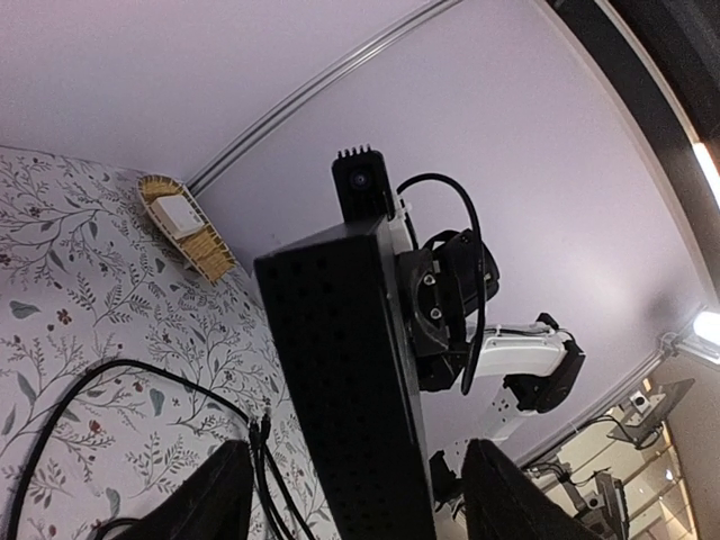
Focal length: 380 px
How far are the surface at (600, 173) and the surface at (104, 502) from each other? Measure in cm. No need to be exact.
104
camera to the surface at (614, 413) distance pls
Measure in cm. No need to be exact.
80
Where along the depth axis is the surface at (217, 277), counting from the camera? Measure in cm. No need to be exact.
59
